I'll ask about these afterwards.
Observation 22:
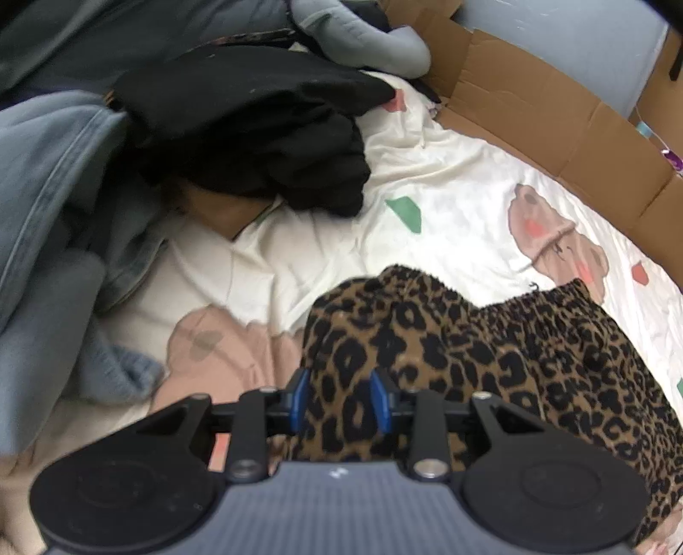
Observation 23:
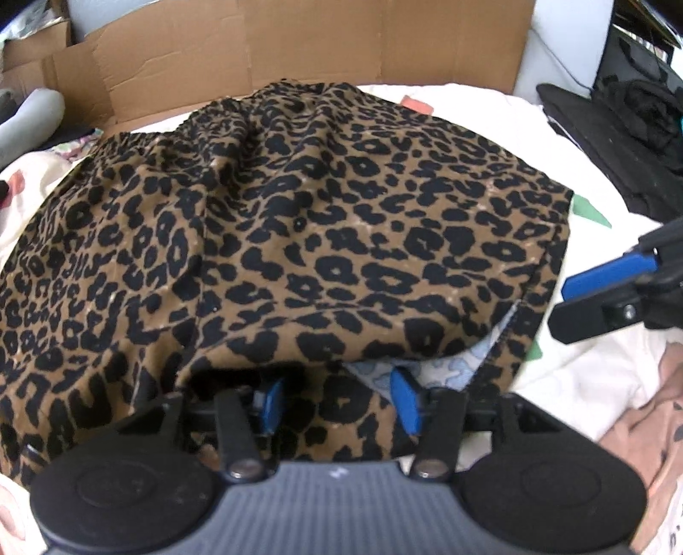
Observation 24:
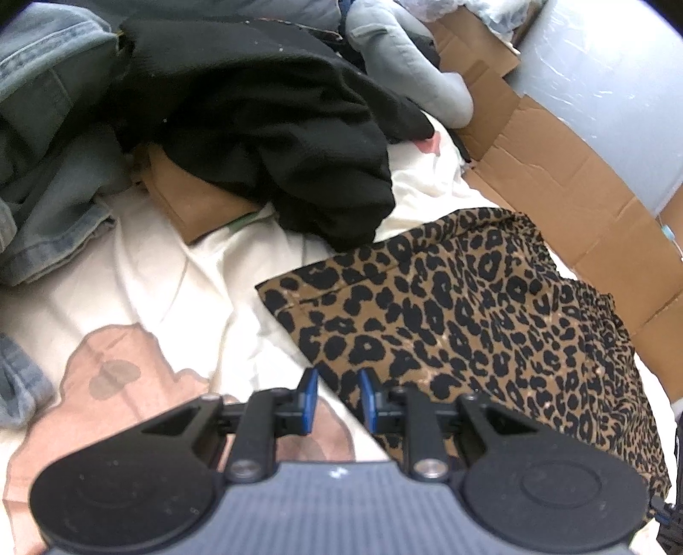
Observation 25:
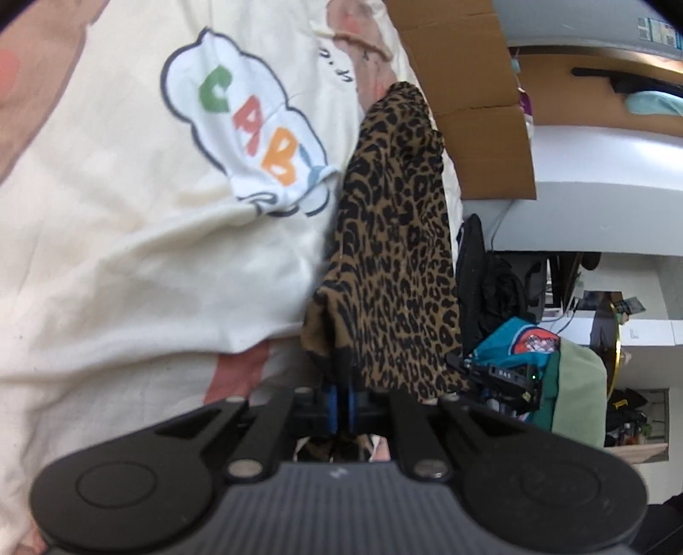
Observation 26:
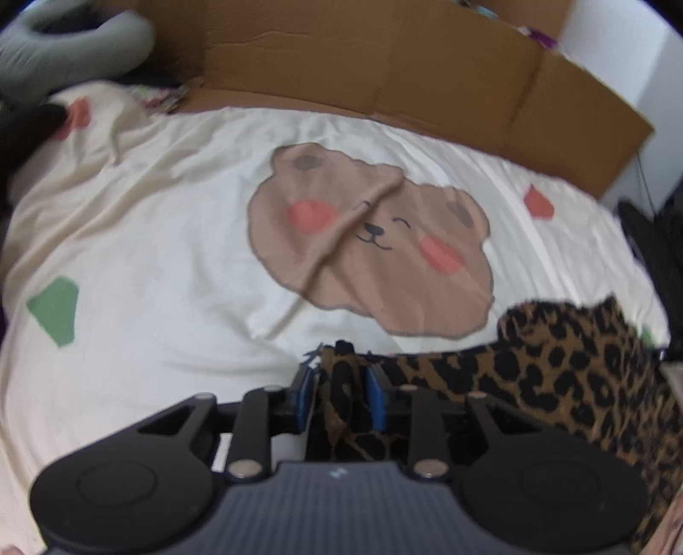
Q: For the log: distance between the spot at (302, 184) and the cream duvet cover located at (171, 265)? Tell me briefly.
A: Roughly 12.0 cm in a straight line.
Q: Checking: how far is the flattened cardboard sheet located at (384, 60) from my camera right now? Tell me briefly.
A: Estimated at 33.4 cm.
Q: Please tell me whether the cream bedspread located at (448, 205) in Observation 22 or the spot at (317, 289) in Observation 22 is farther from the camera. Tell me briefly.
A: Probably the cream bedspread located at (448, 205) in Observation 22.
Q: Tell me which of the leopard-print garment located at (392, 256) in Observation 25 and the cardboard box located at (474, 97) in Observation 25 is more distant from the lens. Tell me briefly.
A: I think the cardboard box.
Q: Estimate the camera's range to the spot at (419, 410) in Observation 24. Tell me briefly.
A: Around 8.8 cm.
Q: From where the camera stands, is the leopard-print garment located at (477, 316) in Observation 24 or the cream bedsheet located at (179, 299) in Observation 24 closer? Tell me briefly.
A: That would be the cream bedsheet.
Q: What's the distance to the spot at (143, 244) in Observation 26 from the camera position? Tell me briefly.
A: Its depth is about 17.9 cm.
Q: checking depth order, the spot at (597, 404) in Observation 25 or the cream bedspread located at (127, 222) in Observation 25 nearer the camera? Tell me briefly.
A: The cream bedspread located at (127, 222) in Observation 25 is the nearer one.
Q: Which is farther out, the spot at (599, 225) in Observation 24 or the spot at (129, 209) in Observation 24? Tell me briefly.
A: I'd go with the spot at (599, 225) in Observation 24.
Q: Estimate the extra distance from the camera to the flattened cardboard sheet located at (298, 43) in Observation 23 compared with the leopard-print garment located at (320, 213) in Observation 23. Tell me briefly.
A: Just about 14.5 cm.
